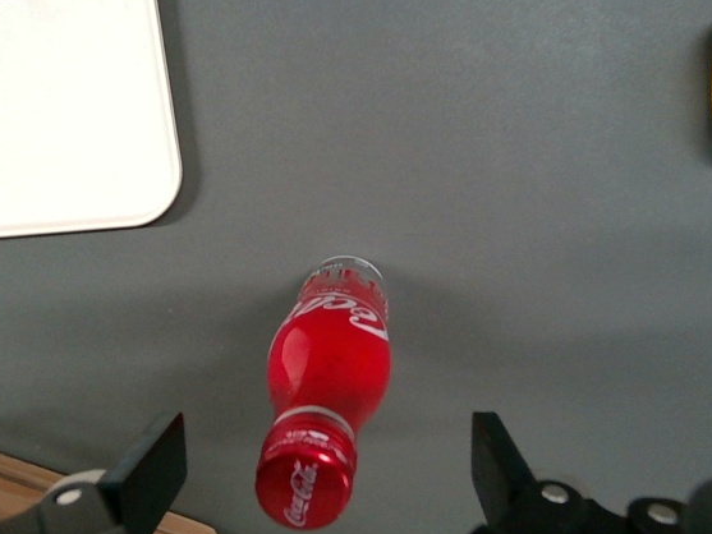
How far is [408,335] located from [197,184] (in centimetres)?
16.2

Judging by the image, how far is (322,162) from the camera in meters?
0.294

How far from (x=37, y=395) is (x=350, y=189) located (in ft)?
0.830

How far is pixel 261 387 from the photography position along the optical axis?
1.074 ft

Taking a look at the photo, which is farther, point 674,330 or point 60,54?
point 674,330

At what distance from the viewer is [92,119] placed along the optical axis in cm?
28.8

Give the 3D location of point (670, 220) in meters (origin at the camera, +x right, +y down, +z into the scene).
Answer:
(0.192, -0.029, 0.298)

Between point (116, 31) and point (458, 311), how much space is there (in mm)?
263

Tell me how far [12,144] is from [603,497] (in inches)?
17.66

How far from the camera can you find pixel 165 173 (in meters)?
0.294

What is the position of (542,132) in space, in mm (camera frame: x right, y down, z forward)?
(110, -80, 288)

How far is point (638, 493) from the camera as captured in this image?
341 mm

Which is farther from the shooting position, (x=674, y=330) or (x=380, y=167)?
(x=674, y=330)

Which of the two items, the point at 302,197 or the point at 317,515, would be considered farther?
the point at 302,197

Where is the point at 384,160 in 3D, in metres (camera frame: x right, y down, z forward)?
(0.017, -0.064, 0.293)

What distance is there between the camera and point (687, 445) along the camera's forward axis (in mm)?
332

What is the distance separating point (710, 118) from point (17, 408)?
0.478 m

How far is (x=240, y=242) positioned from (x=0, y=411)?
8.20 inches

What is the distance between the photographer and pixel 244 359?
12.72 inches

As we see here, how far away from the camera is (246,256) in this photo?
30.7 centimetres

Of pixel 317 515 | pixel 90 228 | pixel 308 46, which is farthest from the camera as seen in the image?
pixel 90 228

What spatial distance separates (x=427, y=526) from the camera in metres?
0.350

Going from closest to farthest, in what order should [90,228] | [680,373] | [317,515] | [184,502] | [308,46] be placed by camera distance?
[317,515] < [308,46] < [90,228] < [680,373] < [184,502]
